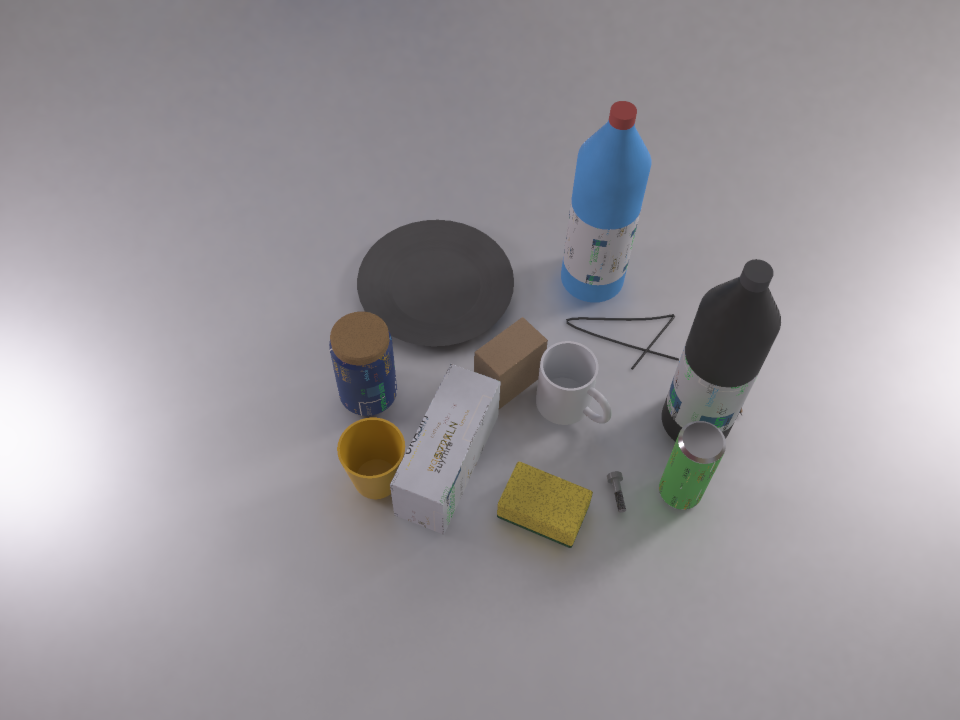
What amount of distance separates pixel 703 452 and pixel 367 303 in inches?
19.53

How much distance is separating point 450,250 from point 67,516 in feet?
1.973

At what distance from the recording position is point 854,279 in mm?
1381

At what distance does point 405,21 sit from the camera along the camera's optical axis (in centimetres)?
165.1

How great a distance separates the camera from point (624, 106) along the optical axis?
3.659 feet

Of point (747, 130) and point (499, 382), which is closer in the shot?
point (499, 382)

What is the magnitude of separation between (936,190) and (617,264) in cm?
54.7

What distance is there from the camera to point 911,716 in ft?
3.508

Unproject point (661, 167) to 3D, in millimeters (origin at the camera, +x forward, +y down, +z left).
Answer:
(1487, -289, -272)

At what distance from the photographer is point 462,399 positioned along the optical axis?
1167mm

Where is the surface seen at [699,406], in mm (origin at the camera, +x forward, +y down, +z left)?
(1152, 54, -255)

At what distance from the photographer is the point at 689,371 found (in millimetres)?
1123

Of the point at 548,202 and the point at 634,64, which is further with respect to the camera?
the point at 634,64

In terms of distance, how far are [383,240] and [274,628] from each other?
1.805 feet

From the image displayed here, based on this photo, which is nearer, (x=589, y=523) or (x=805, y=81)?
(x=589, y=523)

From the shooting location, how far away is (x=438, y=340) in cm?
129.7

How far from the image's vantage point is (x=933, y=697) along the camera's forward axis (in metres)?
1.080
